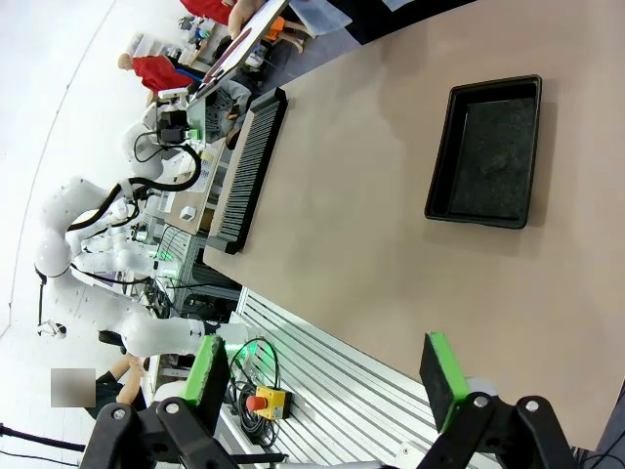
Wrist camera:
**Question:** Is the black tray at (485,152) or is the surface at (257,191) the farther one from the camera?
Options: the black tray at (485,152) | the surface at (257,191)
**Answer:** the surface at (257,191)

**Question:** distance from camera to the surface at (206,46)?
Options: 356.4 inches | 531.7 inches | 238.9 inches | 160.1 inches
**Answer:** 160.1 inches

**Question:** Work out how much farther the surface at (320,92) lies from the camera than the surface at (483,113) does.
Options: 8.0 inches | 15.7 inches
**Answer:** 15.7 inches

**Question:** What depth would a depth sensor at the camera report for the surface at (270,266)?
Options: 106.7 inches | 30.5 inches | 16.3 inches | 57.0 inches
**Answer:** 30.5 inches

